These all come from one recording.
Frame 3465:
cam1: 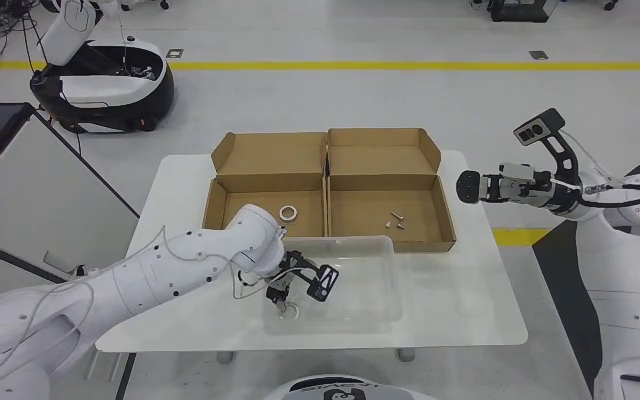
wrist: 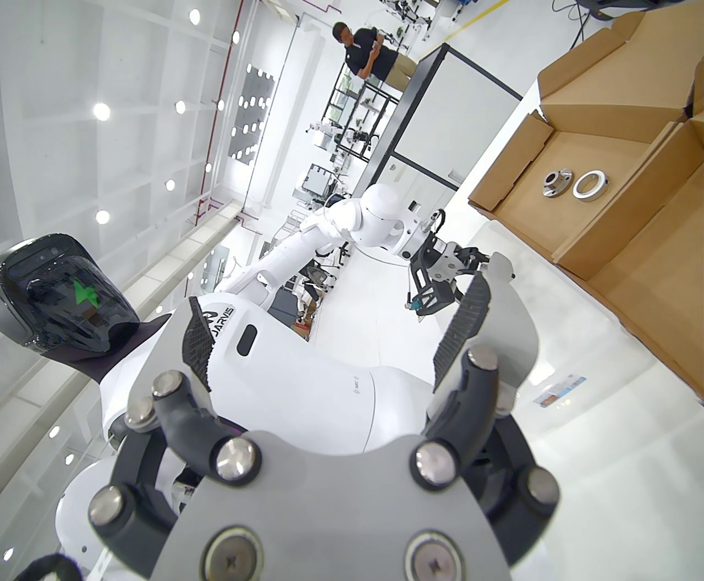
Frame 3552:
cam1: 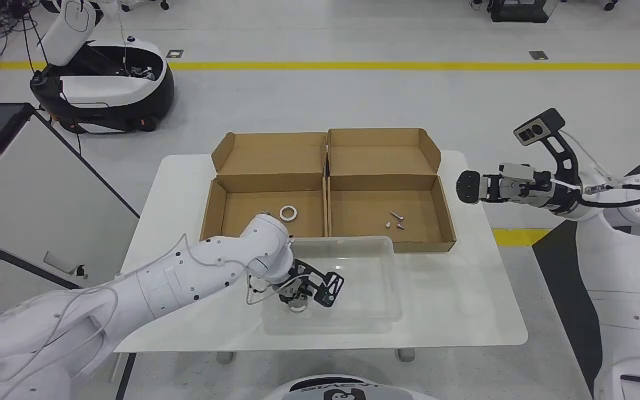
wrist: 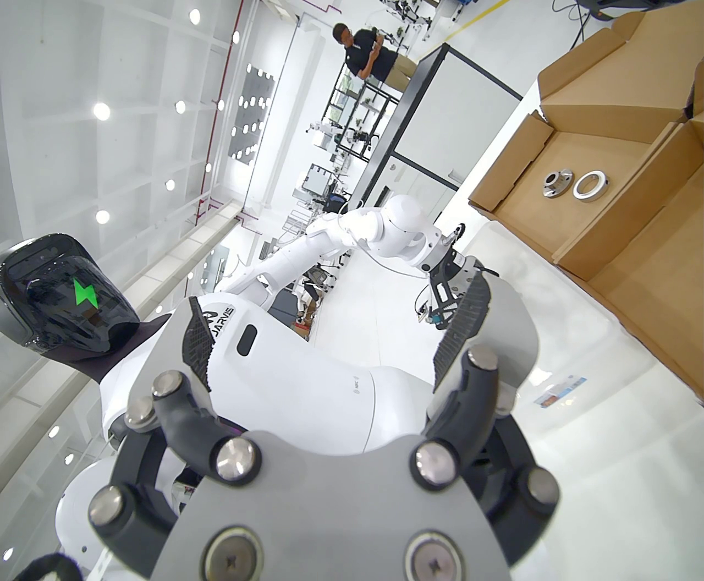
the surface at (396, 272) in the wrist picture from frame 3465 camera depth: 316 cm.
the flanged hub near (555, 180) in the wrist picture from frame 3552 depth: 45 cm.
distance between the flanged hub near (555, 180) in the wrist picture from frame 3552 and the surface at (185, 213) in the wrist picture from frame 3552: 736 cm.
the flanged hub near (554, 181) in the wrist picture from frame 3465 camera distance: 46 cm.
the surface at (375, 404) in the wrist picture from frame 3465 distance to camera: 49 cm.
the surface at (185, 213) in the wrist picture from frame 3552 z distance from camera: 639 cm.
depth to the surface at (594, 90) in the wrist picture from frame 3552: 39 cm.
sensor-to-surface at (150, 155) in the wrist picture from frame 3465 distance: 495 cm.
